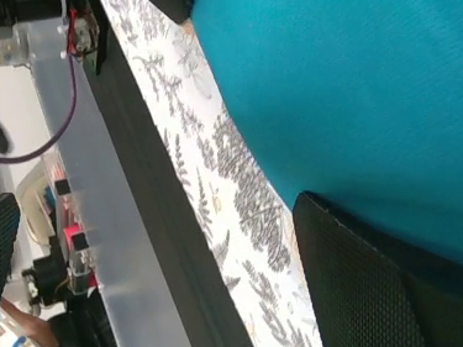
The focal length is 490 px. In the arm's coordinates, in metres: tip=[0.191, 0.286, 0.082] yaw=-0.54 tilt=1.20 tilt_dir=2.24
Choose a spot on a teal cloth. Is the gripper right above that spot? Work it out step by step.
Teal cloth: pixel (350, 99)
Where the gripper would land: (277, 169)
Error right in the image ≈ 0.024 m
Error up in the image ≈ 0.038 m
Image right, in the arm's axes = (cos(yaw), sin(yaw)) = (cos(-0.54), sin(-0.54)) = (0.858, -0.514)
Image up, in the arm's axes = (-sin(yaw), cos(yaw)) = (0.514, 0.858)
Move = error right × image right + error up × image up = 0.024 × (0.858, -0.514) + 0.038 × (0.514, 0.858) = (0.040, 0.020) m
Goal = tip + move = (0.191, 0.286) + (0.040, 0.020) = (0.231, 0.306) m
Distance to move = √(0.040² + 0.020²) = 0.045 m
Lined up (within 0.02 m)? 0.045 ≥ 0.02, so no
